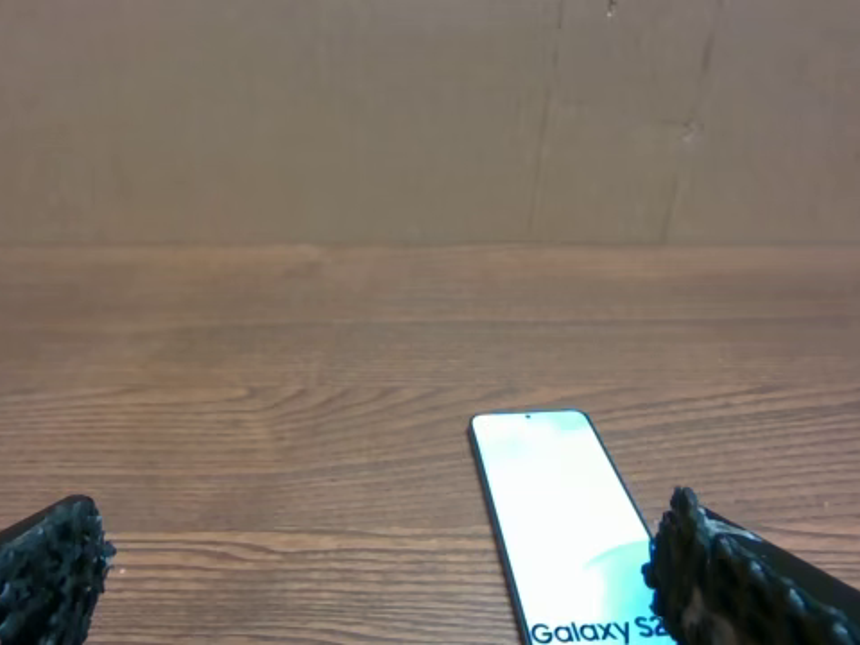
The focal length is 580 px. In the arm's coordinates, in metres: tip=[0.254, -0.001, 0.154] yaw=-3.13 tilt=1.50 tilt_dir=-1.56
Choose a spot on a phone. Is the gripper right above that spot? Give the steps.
Phone: pixel (570, 527)
Where the gripper would land: below the image
Offset right in the image ≈ 0.095 m
Offset up in the image ≈ 0.134 m
Image right, in the arm's axes = (cos(yaw), sin(yaw)) = (cos(-3.13), sin(-3.13)) = (-1.000, -0.012)
Image up, in the arm's axes = (-sin(yaw), cos(yaw)) = (0.012, -1.000)
Move = offset right * image right + offset up * image up = 0.095 * (-1.000, -0.012) + 0.134 * (0.012, -1.000) = (-0.093, -0.135) m
Target = tip + move = (0.254, -0.001) + (-0.093, -0.135) = (0.161, -0.136) m
Length of the move = sqrt((-0.093)^2 + (-0.135)^2) = 0.164 m
Lined up (within 0.02 m)? 0.164 >= 0.02, so no
